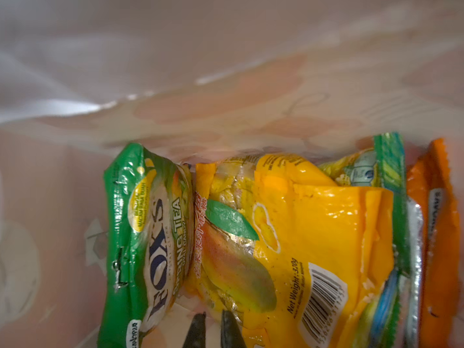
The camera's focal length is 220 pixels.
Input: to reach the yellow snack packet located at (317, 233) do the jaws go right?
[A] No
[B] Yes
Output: [B] Yes
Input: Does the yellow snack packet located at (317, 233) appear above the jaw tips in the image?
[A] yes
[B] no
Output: [A] yes
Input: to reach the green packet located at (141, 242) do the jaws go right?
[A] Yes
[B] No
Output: [B] No
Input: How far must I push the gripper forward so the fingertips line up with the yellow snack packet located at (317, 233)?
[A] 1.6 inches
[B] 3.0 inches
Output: [A] 1.6 inches
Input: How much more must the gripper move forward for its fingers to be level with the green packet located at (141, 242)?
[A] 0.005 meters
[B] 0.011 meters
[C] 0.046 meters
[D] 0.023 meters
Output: [C] 0.046 meters
